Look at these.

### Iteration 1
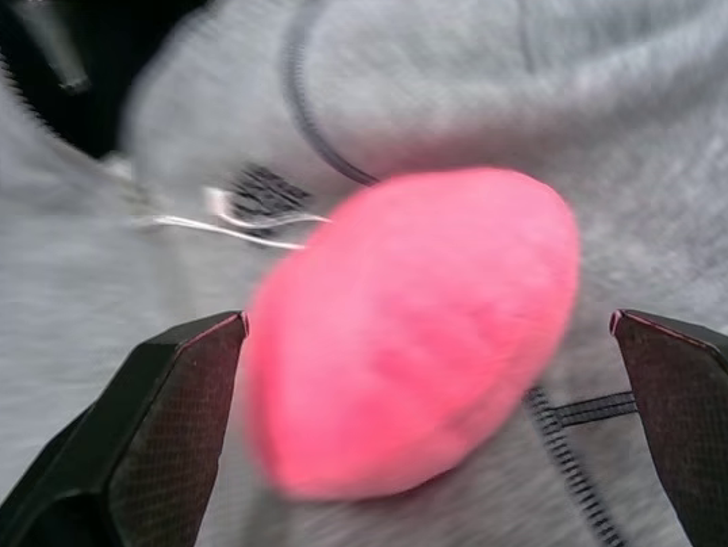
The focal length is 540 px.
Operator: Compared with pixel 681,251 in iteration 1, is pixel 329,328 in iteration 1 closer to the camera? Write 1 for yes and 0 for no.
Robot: 1
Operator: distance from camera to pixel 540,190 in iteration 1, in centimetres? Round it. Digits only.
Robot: 11

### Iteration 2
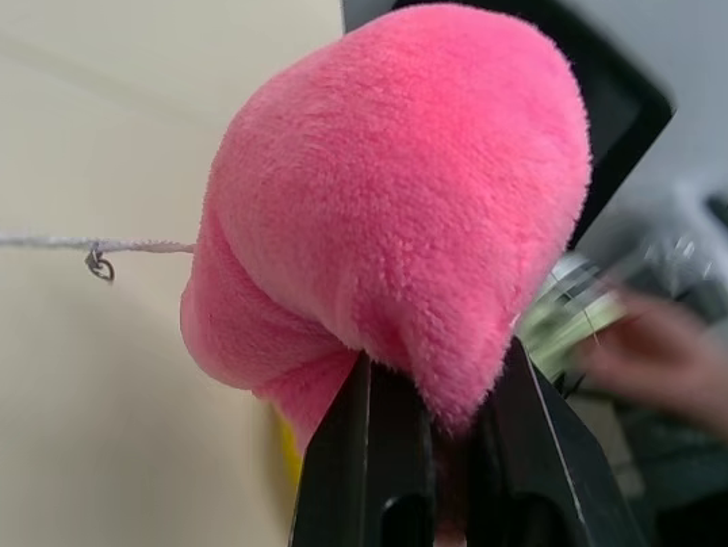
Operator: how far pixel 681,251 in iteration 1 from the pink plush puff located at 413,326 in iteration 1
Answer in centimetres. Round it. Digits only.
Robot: 8
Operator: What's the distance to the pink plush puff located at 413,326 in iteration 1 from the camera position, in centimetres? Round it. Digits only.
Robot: 10
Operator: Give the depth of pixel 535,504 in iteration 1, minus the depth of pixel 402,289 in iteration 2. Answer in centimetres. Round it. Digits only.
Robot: 5
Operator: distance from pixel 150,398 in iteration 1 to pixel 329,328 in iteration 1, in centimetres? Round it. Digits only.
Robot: 4
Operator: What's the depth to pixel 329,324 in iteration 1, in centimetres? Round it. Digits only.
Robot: 10
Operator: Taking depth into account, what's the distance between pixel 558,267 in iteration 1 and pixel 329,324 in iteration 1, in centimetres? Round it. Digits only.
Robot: 5
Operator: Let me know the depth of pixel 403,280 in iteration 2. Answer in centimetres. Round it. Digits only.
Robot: 6
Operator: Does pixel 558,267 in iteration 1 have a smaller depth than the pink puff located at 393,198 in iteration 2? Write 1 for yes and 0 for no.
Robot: 0
